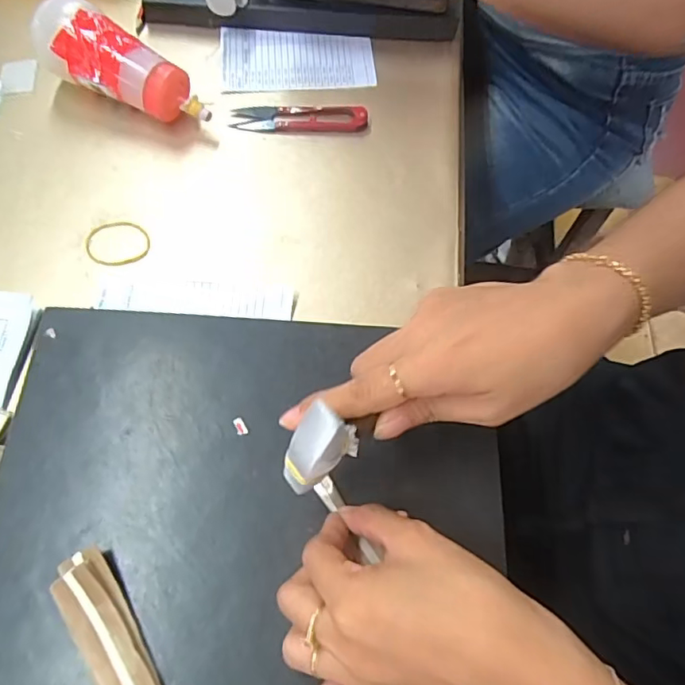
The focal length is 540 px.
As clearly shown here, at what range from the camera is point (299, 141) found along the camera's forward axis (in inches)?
18.39

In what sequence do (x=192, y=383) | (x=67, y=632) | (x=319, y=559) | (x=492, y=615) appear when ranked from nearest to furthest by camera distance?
(x=492, y=615) → (x=319, y=559) → (x=67, y=632) → (x=192, y=383)

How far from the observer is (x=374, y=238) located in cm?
43.4

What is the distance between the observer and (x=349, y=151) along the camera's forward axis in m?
0.467

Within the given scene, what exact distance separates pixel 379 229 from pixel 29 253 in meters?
0.272

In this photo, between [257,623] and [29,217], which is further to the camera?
[29,217]

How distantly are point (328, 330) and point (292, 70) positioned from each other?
0.915 ft

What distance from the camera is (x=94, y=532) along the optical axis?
1.026 ft

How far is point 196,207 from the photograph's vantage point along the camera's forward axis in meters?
0.441

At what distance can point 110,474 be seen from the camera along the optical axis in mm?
327

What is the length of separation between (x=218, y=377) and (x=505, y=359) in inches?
7.45

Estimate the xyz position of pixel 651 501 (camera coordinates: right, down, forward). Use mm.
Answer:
(215, 111, 379)

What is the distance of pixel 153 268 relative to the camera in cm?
40.6

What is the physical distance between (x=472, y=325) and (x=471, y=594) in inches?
4.76

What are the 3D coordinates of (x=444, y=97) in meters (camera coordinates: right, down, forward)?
(0.093, -0.222, 0.492)

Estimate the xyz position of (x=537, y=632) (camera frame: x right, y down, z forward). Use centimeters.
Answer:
(8.4, 12.5, 23.4)

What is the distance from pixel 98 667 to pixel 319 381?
19.6 centimetres

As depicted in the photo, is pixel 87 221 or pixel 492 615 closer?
pixel 492 615

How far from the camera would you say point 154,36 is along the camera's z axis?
525 millimetres

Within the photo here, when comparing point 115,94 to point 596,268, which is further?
point 115,94

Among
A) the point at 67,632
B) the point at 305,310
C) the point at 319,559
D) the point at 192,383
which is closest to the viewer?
the point at 319,559

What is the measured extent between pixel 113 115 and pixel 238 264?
0.195 m

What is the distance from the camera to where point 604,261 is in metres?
0.283
